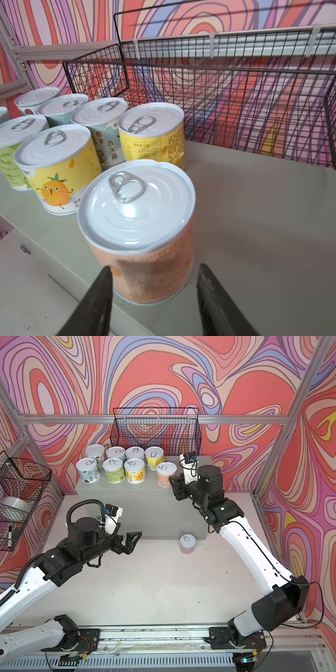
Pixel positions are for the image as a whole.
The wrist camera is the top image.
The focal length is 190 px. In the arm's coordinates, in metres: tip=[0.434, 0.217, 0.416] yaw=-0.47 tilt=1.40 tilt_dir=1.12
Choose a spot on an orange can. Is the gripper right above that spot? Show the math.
Orange can: pixel (138, 227)
Spot straight below the gripper: (158, 315)
Offset right in the image ≈ -0.005 m
Offset up in the image ≈ 0.020 m
Image right, in the arm's axes = (cos(yaw), sin(yaw)) = (cos(-0.47), sin(-0.47)) = (0.892, -0.453)
Image up, in the arm's axes = (-sin(yaw), cos(yaw)) = (0.453, 0.892)
Move = offset right * image right + offset up * image up = -0.005 * (0.892, -0.453) + 0.020 * (0.453, 0.892) = (0.005, 0.020) m
Goal = tip + move = (0.434, 0.217) + (0.005, 0.020) = (0.439, 0.237) m
Length of the move = sqrt(0.005^2 + 0.020^2) = 0.021 m
Lined up (within 0.02 m)? 0.021 >= 0.02, so no
